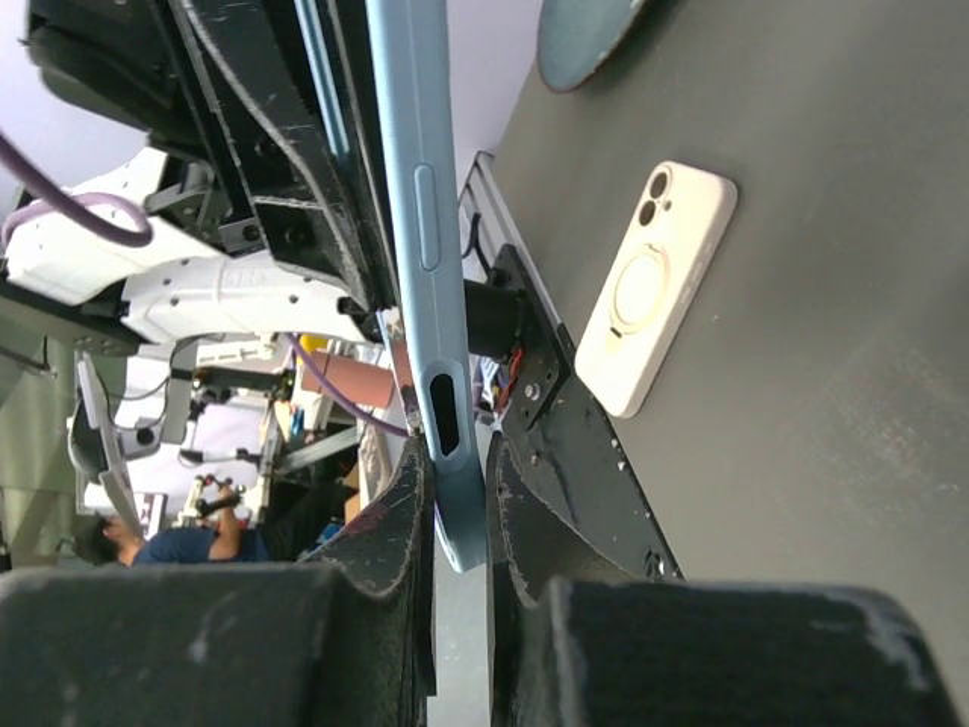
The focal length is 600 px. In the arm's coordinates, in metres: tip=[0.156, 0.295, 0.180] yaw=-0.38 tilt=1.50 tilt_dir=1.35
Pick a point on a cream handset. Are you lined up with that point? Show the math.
Cream handset: at (656, 288)
Spot straight below the gripper: (900, 523)
Error right in the picture ~ -0.082 m
Error up in the picture ~ 0.158 m
Picture right, in the arm's axes = (cos(yaw), sin(yaw)) = (cos(-0.38), sin(-0.38)) = (0.929, -0.371)
Picture up, in the arm's axes = (-sin(yaw), cos(yaw)) = (0.371, 0.929)
Move = error right * picture right + error up * picture up = -0.082 * (0.929, -0.371) + 0.158 * (0.371, 0.929) = (-0.018, 0.177) m
Target = tip + move = (0.156, 0.295) + (-0.018, 0.177) = (0.138, 0.472) m
Length of the move = sqrt((-0.018)**2 + 0.177**2) = 0.178 m
Lined up (within 0.02 m)? 0.178 >= 0.02, so no
